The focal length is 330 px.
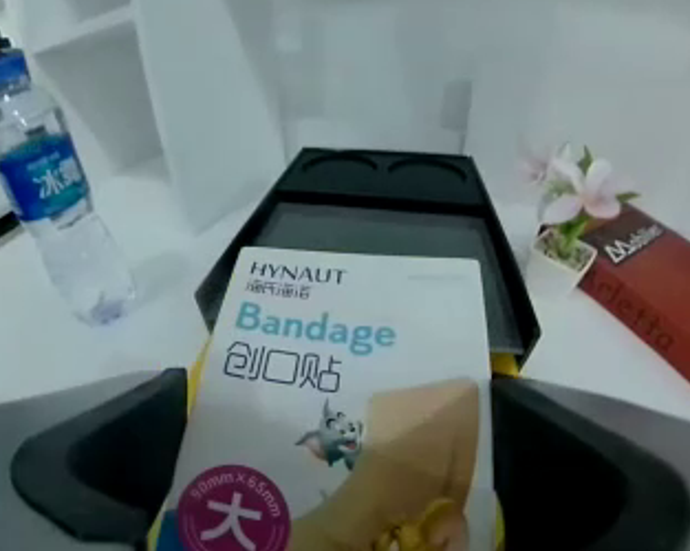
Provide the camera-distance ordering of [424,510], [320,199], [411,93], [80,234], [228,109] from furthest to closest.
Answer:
[411,93]
[228,109]
[320,199]
[80,234]
[424,510]

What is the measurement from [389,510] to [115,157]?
625mm

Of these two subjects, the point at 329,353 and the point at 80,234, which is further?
the point at 80,234

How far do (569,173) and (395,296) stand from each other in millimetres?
211

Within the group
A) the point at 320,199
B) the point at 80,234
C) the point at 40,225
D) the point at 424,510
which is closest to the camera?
the point at 424,510

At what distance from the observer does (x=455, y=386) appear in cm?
10.6

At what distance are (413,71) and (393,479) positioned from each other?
0.509 m

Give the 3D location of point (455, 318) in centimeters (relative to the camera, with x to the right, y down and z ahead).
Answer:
(3.7, 1.5, 11.1)

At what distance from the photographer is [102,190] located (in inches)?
18.31

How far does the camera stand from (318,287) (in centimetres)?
11.6

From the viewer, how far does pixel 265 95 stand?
0.406 metres

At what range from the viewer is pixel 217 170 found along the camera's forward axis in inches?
14.52

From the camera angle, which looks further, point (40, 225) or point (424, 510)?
point (40, 225)

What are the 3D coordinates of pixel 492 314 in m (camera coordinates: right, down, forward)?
(0.094, 0.027, 0.207)

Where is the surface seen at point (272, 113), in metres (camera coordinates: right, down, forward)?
(-0.106, -0.230, 0.430)

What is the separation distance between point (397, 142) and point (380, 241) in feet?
1.054

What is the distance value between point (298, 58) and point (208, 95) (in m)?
0.249

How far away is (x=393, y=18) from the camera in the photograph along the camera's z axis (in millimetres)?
389

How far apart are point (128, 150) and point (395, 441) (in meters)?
0.627

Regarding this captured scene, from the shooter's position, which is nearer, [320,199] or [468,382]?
[468,382]

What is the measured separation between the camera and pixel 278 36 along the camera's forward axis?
46.5 cm

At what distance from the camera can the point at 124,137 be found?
0.483 meters

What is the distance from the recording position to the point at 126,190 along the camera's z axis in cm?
45.7
